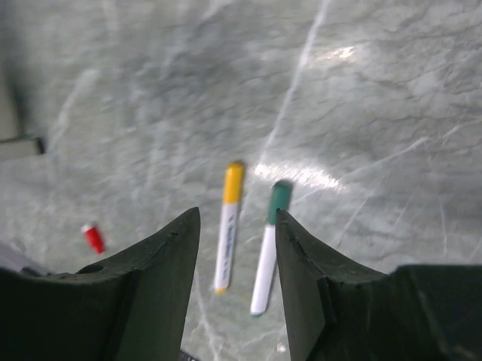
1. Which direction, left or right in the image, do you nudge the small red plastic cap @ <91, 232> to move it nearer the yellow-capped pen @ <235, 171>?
right
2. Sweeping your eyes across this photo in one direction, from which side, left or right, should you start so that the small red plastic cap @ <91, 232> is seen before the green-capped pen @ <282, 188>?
left
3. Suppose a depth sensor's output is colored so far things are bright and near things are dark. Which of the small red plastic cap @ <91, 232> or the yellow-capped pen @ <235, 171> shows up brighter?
the small red plastic cap
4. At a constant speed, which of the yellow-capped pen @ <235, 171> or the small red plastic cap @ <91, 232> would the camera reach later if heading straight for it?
the small red plastic cap
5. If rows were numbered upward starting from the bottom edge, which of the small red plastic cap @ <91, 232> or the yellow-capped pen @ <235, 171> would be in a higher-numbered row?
the yellow-capped pen
